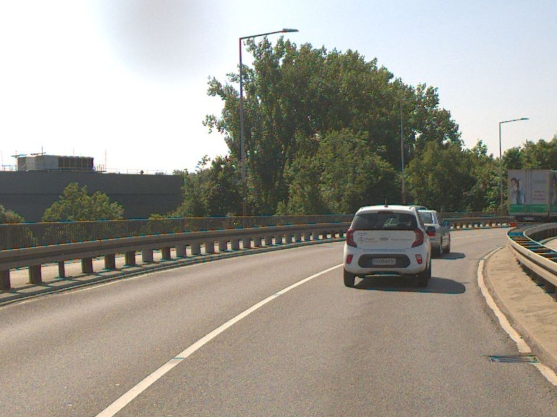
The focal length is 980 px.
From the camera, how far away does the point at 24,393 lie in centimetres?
820

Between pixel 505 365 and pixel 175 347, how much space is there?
3560 mm

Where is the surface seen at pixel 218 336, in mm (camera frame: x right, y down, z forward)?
(-694, 1417, 11464)

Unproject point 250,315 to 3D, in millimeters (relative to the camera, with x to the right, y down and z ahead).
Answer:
(-377, 1421, 13667)

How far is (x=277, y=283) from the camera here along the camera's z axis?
754 inches

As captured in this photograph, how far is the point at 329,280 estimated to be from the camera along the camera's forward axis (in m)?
20.1

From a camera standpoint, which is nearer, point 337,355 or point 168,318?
point 337,355

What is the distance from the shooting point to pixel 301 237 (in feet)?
133

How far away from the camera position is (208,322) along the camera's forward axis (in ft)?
42.3

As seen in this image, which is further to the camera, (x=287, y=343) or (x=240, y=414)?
(x=287, y=343)

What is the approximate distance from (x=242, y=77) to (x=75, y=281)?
25354mm

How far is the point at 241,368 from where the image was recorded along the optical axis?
9356 millimetres

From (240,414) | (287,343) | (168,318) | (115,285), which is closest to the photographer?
(240,414)

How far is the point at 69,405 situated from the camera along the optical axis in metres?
7.62

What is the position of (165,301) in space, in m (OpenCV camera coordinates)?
(-1.77, 1.40, 15.56)

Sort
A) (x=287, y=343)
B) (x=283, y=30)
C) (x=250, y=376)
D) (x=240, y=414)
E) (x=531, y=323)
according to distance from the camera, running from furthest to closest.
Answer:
1. (x=283, y=30)
2. (x=531, y=323)
3. (x=287, y=343)
4. (x=250, y=376)
5. (x=240, y=414)

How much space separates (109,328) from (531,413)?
638 cm

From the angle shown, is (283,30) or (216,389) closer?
(216,389)

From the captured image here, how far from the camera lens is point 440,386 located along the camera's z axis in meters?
8.43

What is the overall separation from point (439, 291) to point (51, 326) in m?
7.41

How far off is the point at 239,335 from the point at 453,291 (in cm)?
694

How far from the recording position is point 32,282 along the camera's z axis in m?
18.3

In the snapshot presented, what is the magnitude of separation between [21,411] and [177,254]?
19.9m
